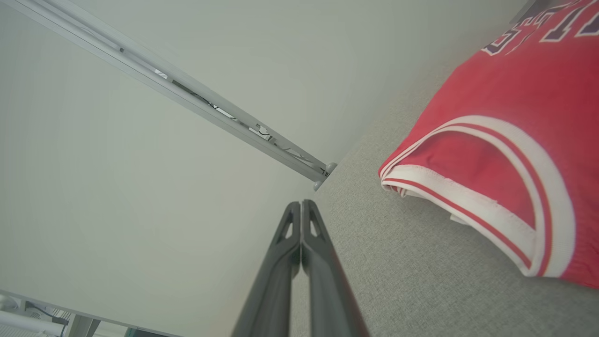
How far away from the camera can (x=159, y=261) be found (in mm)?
829

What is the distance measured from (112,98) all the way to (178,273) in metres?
0.621

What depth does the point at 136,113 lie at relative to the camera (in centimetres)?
60.3

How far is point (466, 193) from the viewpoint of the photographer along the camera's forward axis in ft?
0.518

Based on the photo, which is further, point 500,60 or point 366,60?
point 366,60

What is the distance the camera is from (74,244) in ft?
2.449

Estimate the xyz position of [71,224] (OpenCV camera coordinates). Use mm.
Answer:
(-728, 120, 715)

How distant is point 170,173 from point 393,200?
2.153 feet

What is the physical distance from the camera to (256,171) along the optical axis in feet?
2.389

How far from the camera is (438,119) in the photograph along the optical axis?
189 mm

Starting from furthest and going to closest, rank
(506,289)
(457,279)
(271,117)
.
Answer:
(271,117)
(457,279)
(506,289)

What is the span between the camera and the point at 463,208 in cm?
15.5

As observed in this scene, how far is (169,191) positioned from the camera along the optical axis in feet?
2.349

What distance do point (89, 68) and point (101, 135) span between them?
0.169m

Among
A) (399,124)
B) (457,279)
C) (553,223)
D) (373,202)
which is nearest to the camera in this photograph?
(553,223)

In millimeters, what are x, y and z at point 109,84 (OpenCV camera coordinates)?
(-476, -256, 565)

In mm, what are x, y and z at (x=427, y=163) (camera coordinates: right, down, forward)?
(98, -18, 176)

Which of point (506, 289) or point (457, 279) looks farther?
point (457, 279)

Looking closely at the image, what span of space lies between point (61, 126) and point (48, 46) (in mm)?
193

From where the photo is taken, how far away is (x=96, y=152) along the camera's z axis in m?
0.634

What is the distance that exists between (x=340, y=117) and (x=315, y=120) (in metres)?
0.076

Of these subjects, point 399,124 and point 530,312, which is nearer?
point 530,312

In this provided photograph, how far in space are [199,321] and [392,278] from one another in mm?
1077
